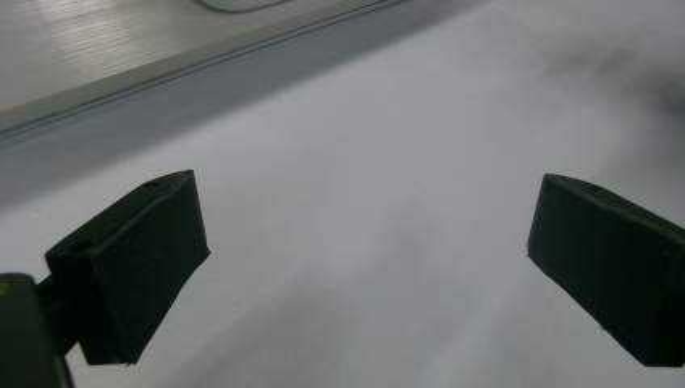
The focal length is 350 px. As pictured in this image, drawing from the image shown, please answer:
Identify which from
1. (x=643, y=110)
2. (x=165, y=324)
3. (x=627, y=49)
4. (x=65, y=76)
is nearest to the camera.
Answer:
(x=165, y=324)

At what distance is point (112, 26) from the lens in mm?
207

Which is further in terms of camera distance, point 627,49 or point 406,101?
point 627,49

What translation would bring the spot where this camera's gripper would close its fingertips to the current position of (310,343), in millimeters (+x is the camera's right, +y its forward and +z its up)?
(-21, 17, -53)

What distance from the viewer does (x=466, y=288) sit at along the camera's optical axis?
0.149m

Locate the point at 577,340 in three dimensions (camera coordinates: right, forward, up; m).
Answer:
(0.095, 0.141, -0.059)

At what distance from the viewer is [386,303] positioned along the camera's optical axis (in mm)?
141

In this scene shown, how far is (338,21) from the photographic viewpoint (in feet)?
0.890

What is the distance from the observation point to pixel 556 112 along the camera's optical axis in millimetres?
237

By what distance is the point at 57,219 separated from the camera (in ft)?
0.477

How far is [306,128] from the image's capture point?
0.645ft

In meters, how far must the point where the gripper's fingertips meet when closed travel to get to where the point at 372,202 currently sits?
0.060

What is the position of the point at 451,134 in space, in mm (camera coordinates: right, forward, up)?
(65, 209, 35)

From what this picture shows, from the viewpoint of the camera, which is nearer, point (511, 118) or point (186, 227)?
point (186, 227)

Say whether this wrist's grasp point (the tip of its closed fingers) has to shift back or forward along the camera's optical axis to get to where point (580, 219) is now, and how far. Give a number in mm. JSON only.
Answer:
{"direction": "back", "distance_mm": 35}

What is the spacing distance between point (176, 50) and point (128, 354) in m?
0.182

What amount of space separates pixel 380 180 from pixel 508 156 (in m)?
0.082

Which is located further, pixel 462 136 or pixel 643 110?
pixel 643 110

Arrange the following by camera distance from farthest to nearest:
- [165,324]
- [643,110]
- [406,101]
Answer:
[643,110] > [406,101] > [165,324]

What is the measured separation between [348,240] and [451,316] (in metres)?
0.053

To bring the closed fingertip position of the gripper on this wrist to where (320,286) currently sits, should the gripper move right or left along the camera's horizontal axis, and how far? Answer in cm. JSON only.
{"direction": "left", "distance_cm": 1.9}

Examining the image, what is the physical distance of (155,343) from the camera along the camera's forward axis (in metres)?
0.122

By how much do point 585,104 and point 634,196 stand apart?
3.22 inches

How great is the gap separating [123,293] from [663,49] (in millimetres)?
439

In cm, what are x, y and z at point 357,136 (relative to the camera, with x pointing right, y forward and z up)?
(0.8, 19.8, 3.2)

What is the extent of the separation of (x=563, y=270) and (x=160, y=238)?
9.1 cm

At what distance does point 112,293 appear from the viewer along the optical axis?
0.204 ft
